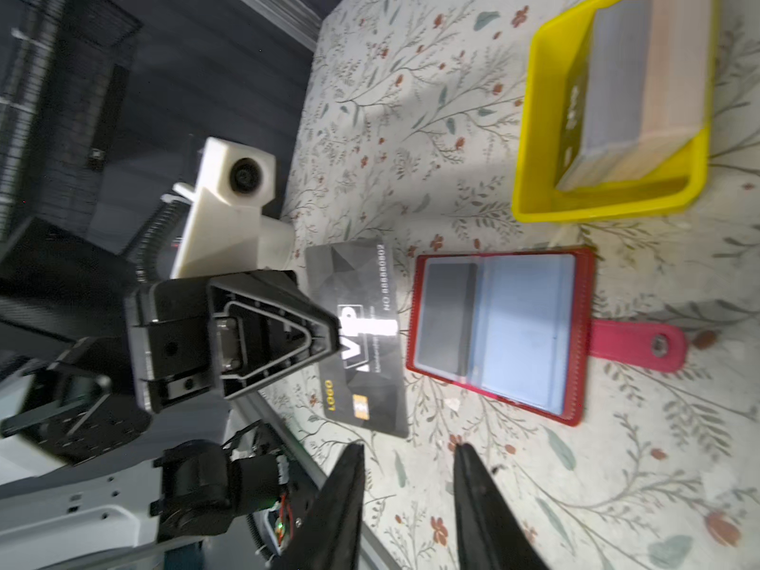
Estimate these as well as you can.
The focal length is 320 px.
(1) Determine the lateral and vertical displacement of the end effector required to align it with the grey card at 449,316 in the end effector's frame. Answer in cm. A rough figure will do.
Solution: right: 3 centimetres, then down: 6 centimetres
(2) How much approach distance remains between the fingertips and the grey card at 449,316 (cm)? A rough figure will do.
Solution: approx. 17 centimetres
